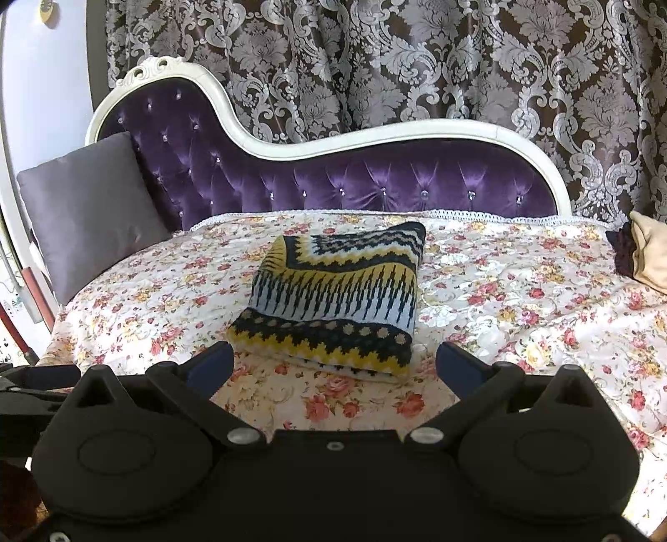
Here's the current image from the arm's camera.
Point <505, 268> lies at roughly 39.9 centimetres from the camera.
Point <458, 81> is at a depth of 52.4 centimetres.
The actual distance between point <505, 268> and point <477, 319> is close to 13.0 centimetres.
